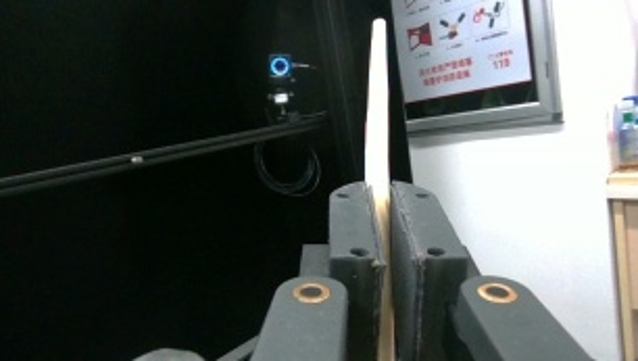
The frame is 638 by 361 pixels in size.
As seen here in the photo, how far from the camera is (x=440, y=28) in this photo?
150.0 cm

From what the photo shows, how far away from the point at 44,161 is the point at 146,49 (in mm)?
387

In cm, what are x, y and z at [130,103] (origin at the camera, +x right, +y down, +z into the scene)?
(-48.9, -20.0, 120.7)

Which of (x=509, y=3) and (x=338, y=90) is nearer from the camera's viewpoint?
(x=509, y=3)

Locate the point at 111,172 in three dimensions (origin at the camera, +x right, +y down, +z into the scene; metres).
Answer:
(-0.515, -0.020, 1.154)

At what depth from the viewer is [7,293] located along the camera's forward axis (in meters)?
1.054

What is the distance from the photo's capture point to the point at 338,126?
1.531 metres

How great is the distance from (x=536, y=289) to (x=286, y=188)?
90.8 centimetres

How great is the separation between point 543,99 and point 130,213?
1205 millimetres

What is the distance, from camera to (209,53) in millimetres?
1345

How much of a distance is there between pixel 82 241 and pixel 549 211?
133.7 cm

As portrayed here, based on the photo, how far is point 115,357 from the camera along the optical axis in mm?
1195

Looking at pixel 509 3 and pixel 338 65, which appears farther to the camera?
pixel 338 65

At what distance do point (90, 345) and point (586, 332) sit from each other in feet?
4.775

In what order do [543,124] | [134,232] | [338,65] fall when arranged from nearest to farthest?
1. [134,232]
2. [543,124]
3. [338,65]

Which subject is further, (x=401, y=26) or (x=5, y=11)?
(x=401, y=26)

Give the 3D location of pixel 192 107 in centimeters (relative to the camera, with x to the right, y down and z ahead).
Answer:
(-35.6, -20.6, 131.0)

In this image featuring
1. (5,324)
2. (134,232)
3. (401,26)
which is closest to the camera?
(5,324)

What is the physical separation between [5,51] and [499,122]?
134.7 centimetres

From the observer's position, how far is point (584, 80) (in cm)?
123.6

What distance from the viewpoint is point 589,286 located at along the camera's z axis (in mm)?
1352

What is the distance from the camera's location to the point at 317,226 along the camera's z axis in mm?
1598

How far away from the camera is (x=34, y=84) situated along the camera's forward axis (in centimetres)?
108.5
